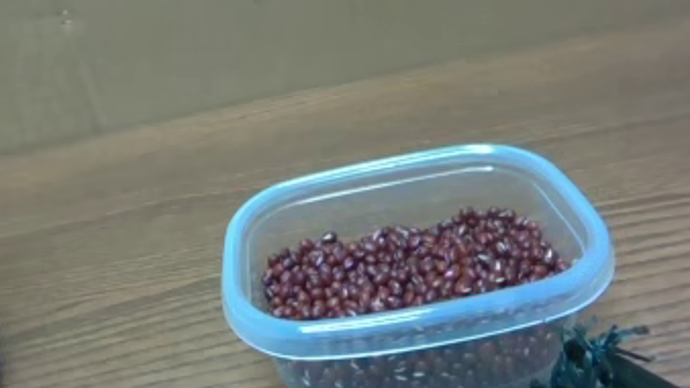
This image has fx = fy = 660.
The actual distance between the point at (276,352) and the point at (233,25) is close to 39.7 centimeters.
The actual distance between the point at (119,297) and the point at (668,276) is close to 30.3 centimeters.
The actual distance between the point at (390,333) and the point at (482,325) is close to 3.3 centimeters.
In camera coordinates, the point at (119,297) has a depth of 40.8 centimeters.
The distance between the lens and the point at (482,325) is 26.1 centimeters.
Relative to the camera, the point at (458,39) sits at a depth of 62.7 centimeters.
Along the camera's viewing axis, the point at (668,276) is 36.4 centimeters out.
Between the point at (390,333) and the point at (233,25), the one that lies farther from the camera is the point at (233,25).
